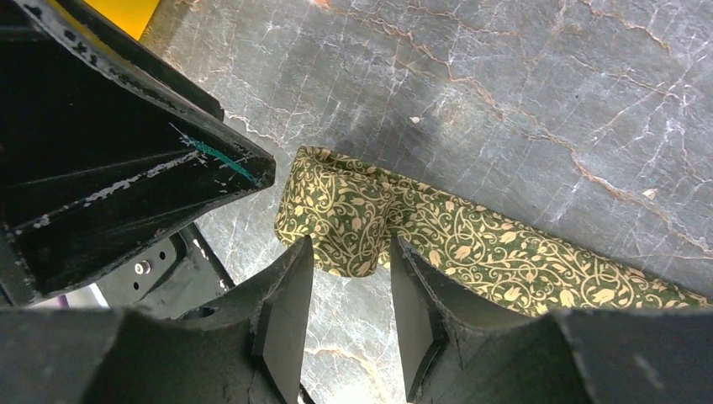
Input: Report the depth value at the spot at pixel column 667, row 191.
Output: 0.148 m
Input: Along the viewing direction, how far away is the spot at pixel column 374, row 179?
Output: 0.191 m
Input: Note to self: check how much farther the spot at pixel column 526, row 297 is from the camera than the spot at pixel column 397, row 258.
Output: 0.040 m
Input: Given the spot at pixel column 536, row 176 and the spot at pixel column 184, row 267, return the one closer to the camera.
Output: The spot at pixel column 536, row 176
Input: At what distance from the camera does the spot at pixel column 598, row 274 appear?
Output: 0.150 m
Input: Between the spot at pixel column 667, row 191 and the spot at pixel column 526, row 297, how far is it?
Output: 0.071 m
